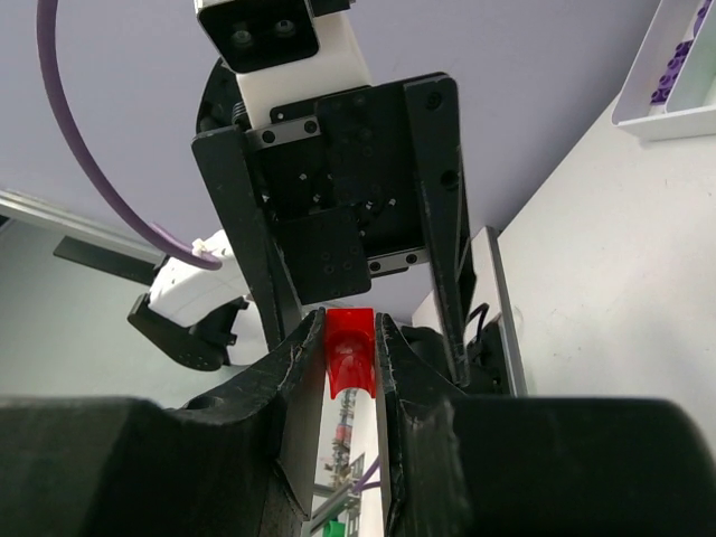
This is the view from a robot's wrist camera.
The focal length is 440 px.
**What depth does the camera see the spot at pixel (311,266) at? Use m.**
0.220 m

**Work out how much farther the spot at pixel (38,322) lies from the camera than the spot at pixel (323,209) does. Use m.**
2.172 m

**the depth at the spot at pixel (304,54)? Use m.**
0.181 m

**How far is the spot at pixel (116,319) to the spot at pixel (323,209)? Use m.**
2.716 m

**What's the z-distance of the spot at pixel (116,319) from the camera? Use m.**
2.504 m

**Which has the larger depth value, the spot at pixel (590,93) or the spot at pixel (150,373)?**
the spot at pixel (150,373)

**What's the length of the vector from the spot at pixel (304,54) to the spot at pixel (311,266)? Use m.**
0.096 m

